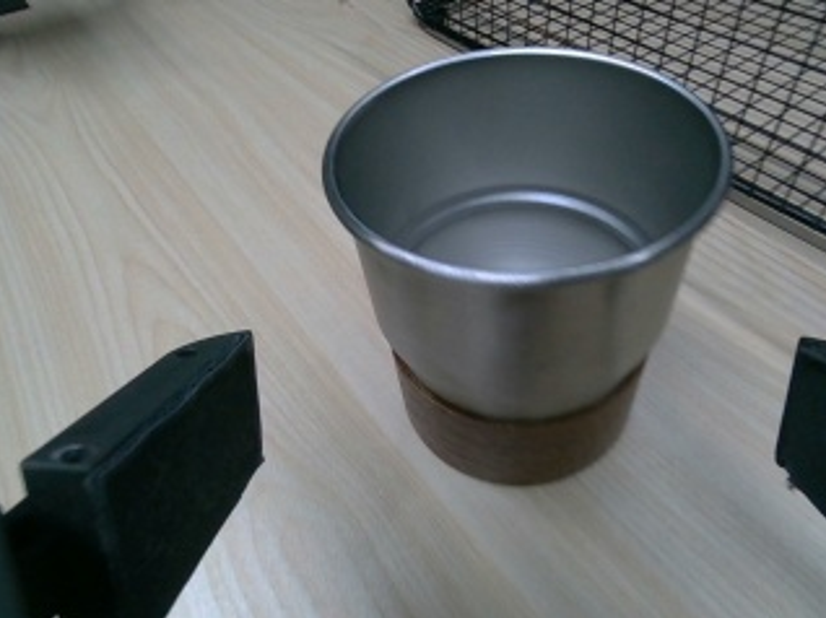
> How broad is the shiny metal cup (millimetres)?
Approximately 75 mm
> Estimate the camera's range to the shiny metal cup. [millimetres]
Approximately 153 mm
